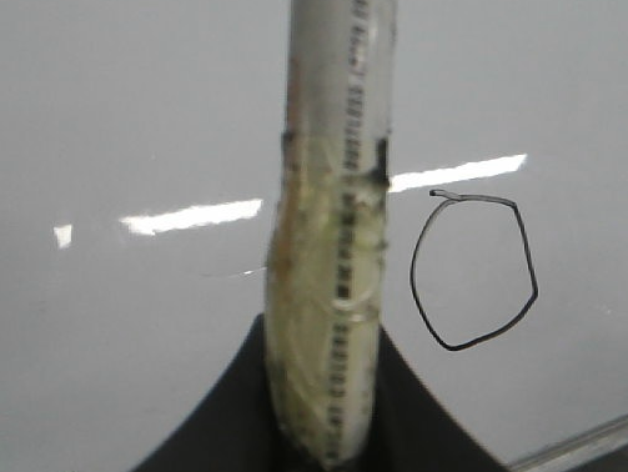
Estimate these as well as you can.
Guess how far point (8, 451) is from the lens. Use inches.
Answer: 11.4 in.
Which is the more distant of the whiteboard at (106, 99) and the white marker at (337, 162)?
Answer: The whiteboard.
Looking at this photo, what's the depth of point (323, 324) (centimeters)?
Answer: 7.1 cm.
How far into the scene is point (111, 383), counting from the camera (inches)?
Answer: 12.1 in.
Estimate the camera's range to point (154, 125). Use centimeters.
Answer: 30.9 cm.
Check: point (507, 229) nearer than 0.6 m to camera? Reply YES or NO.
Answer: YES.
